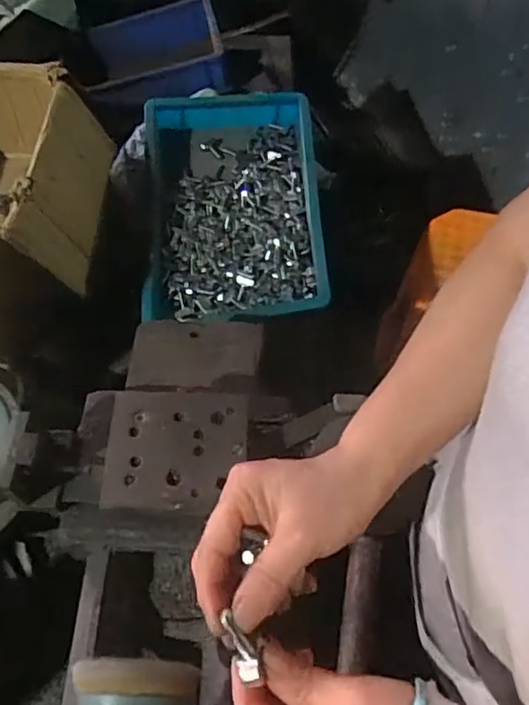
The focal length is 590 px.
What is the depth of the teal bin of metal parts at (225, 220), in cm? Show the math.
Opposite edges: (233, 95), (233, 319)
Physical span ≈ 32.8 cm
Apparent span = 319 - 95 = 224 px
Distance from the camera = focal length * physical span / apparent span = 590 * 32.8 / 224 = 86.4 cm
